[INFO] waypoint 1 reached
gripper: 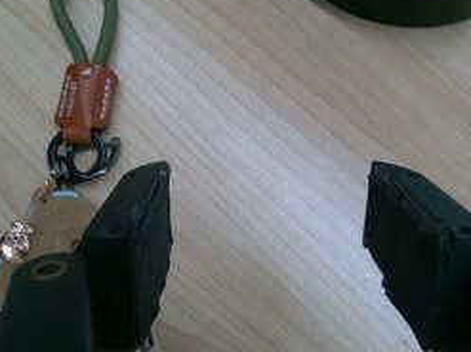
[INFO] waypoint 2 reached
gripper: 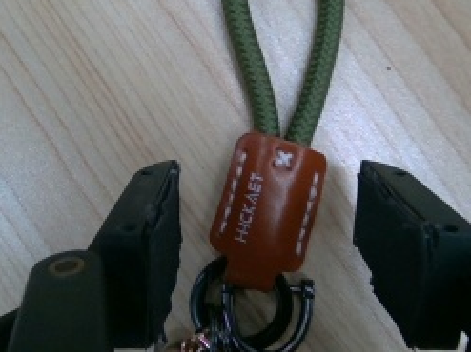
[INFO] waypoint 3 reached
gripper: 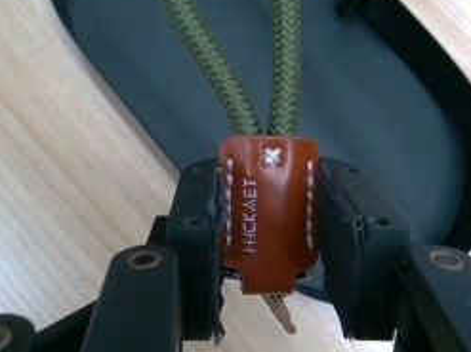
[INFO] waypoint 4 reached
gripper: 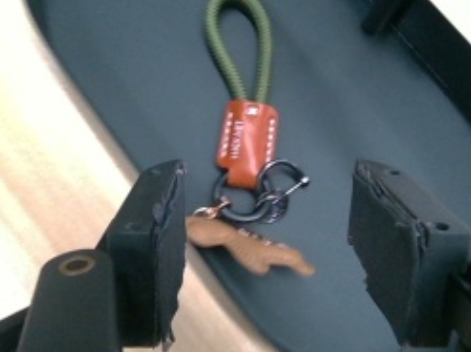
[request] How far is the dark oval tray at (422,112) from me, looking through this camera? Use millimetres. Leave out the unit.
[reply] 210
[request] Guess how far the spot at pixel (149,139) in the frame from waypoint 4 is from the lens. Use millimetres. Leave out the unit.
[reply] 201
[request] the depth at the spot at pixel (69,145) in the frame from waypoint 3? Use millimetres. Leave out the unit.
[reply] 241
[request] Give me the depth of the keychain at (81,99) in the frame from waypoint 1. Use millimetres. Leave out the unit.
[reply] 194
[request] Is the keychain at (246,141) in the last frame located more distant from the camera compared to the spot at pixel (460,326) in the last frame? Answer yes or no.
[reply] Yes.
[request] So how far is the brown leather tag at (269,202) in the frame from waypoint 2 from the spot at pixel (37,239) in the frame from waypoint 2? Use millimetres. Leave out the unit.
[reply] 67
